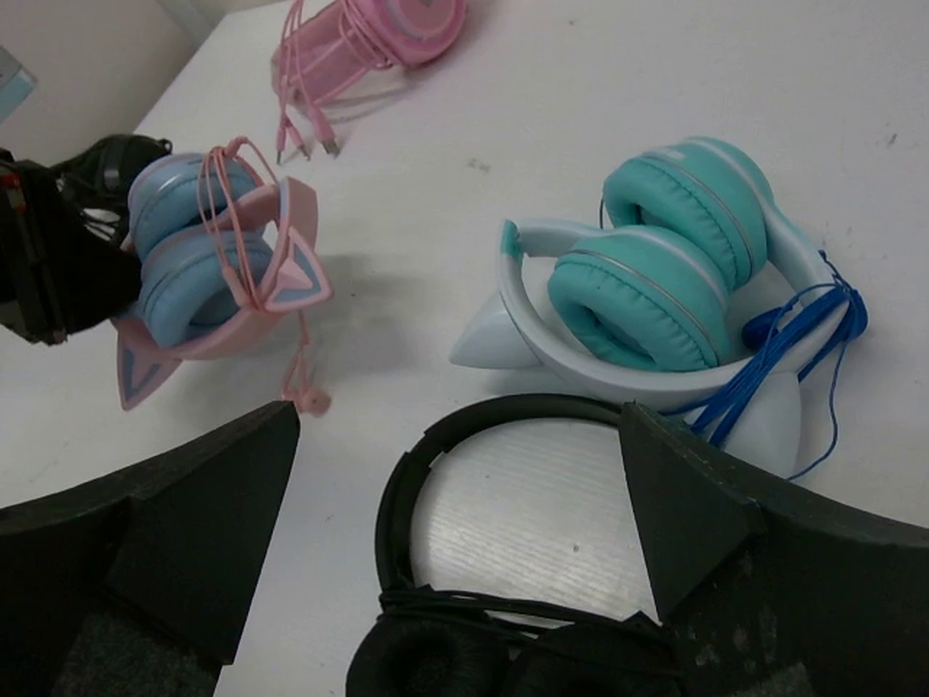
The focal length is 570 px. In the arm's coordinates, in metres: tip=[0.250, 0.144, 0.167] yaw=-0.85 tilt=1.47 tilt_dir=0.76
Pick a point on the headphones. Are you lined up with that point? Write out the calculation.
Headphones: at (356, 37)
Spot straight below the gripper: (595, 552)
Offset right in the image ≈ -0.140 m
Offset up in the image ≈ 0.421 m
Image right, in the arm's axes = (cos(yaw), sin(yaw)) = (cos(-0.85), sin(-0.85)) = (0.660, -0.751)
Image up, in the arm's axes = (-sin(yaw), cos(yaw)) = (0.751, 0.660)
Move = offset right · image right + offset up · image up = -0.140 · (0.660, -0.751) + 0.421 · (0.751, 0.660) = (0.224, 0.383) m
Target = tip + move = (0.250, 0.144) + (0.224, 0.383) = (0.474, 0.527) m
Distance to move = √(0.224² + 0.383²) = 0.444 m
Lined up (within 0.02 m)? 0.444 ≥ 0.02, so no
